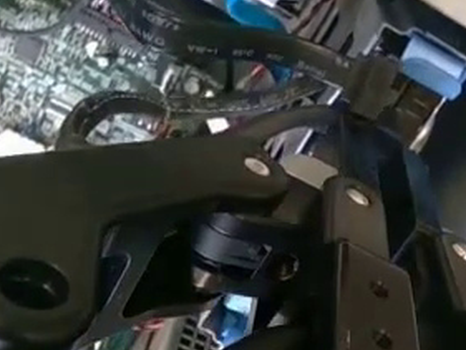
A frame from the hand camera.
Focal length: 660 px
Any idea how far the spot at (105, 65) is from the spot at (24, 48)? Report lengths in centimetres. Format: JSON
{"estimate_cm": 3.7}
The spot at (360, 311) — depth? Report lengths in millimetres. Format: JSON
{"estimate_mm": 86}
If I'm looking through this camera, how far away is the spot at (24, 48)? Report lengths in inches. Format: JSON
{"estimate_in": 12.7}
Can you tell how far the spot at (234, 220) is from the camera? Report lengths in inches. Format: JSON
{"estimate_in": 4.3}
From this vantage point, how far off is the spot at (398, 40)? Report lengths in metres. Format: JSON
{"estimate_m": 0.163}
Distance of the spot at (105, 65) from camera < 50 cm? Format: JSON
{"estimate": true}
